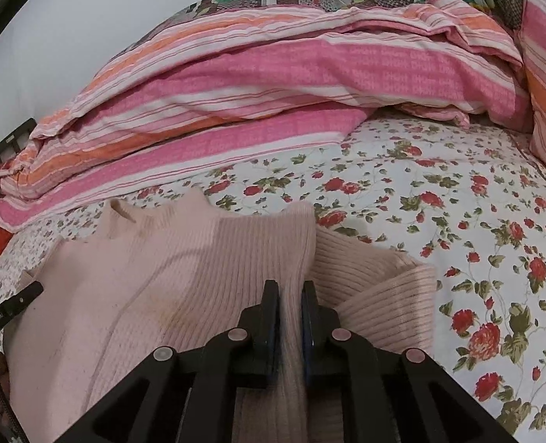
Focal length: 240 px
the surface at (387, 317) depth (from camera):
10.0 cm.
the surface at (120, 328) vs the surface at (169, 134) closest:
The surface at (120, 328).
depth order the surface at (439, 274) vs the surface at (160, 210) - farther:
The surface at (160, 210).
